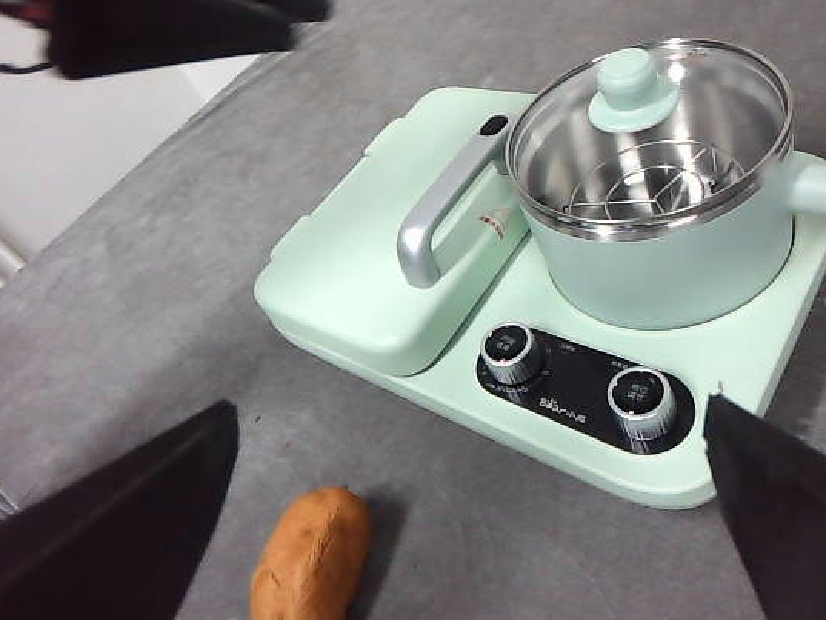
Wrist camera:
approx. length of the lid near <654, 137> (centimetres) ... 15
width of the lid near <654, 137> in scene (centimetres) ... 10
